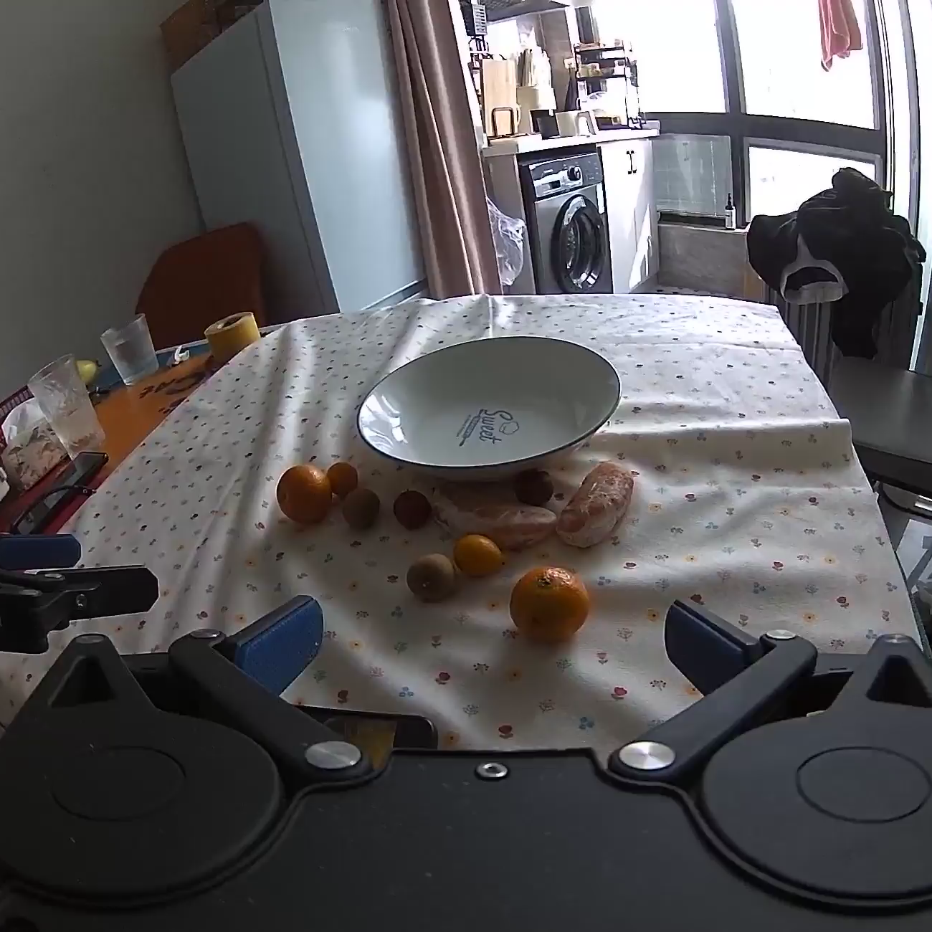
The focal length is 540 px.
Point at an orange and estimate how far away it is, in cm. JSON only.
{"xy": [549, 603], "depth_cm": 25.7}
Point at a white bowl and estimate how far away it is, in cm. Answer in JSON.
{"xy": [482, 409], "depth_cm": 46.1}
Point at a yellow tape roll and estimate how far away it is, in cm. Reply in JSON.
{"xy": [231, 335], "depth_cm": 69.7}
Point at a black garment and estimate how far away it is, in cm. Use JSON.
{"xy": [848, 224], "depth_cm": 93.3}
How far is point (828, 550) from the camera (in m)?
0.280
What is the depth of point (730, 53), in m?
1.880
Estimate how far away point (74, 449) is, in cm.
54.3
